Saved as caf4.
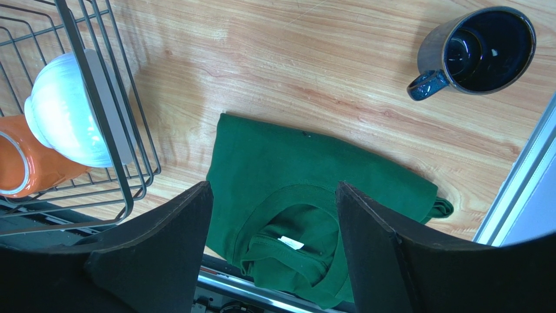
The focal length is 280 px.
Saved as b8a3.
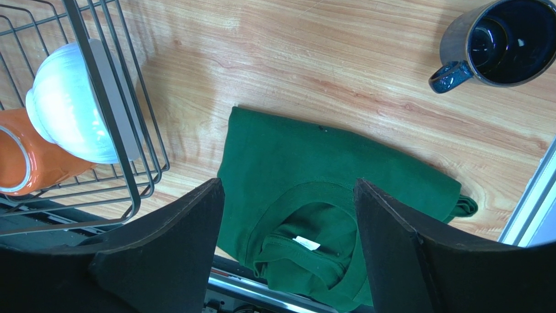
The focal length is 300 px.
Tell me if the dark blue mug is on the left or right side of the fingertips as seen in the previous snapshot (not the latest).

Right.

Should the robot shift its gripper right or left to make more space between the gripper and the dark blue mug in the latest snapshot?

Left.

